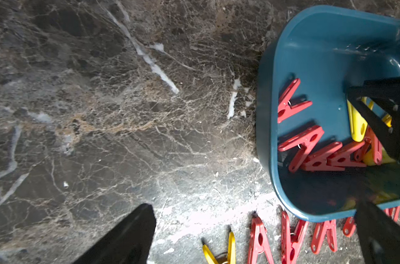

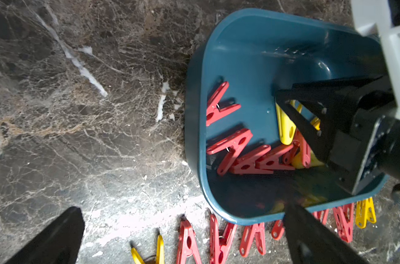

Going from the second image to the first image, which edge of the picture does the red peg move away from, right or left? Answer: Left.
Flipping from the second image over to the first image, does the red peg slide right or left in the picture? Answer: Right.
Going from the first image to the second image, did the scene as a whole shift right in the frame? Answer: No.
